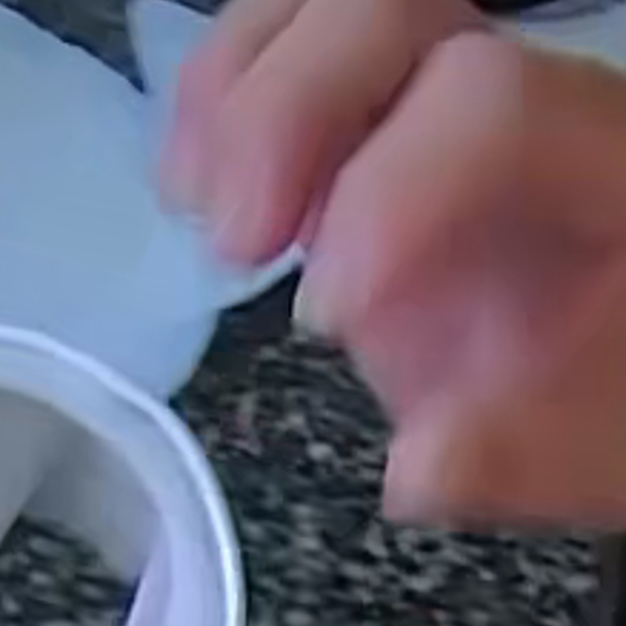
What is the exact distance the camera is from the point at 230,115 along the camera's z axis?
21.8 cm

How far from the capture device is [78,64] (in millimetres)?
458

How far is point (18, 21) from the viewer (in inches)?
18.07

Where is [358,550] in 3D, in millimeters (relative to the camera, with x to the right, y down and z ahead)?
(10, 53, 367)

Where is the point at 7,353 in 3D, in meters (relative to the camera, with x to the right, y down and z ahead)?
(-0.041, 0.005, 0.211)

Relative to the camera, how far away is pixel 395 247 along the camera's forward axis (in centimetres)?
21.0

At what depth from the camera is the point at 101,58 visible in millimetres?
462

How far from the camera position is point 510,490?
21.5cm

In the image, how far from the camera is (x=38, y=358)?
210 mm

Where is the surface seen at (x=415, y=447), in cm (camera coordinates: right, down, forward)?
(1.3, 1.7, 20.7)

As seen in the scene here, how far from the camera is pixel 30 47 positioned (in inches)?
18.08

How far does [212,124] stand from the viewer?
0.723ft
